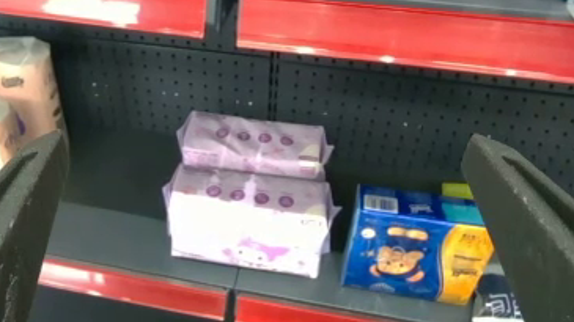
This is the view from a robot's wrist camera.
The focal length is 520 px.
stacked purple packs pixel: [252, 190]
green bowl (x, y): No green bowl visible.
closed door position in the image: No closed door in this image.
